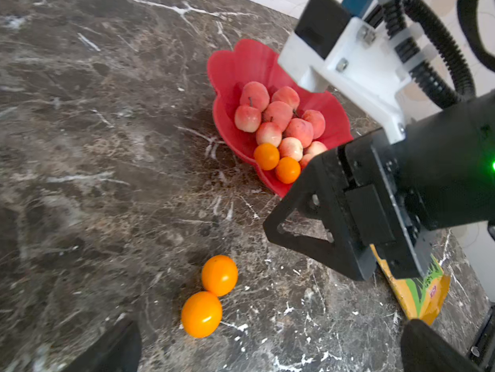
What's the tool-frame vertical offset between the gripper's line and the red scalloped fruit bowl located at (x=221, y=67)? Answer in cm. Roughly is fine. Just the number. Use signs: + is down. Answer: -6
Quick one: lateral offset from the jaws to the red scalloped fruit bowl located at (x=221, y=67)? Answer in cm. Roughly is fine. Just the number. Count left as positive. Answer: 6
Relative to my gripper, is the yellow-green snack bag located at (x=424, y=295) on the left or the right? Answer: right
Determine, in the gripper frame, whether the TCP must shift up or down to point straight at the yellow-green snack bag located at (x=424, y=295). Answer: down
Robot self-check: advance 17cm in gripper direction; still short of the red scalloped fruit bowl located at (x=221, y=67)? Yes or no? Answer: Yes.
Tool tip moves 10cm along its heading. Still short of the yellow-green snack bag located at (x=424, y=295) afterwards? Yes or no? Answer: Yes.
